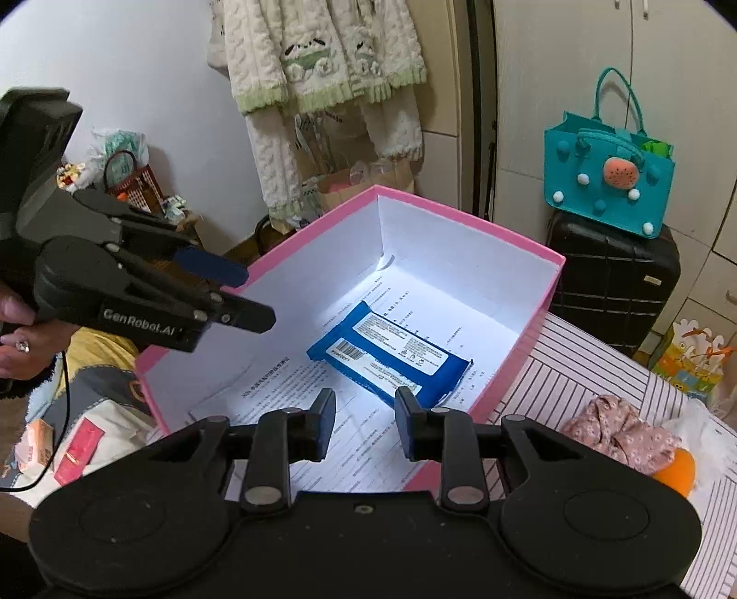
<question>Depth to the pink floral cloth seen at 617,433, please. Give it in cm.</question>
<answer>roughly 19.6 cm</answer>
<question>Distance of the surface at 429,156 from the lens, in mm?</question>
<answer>roughly 1131 mm</answer>
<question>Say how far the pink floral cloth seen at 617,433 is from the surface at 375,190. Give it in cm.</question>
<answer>roughly 31.9 cm</answer>
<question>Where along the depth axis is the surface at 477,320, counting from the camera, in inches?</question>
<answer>roughly 13.4 in</answer>
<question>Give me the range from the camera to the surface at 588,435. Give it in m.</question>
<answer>roughly 0.201 m</answer>
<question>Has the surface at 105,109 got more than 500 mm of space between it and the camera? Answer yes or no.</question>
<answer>yes</answer>
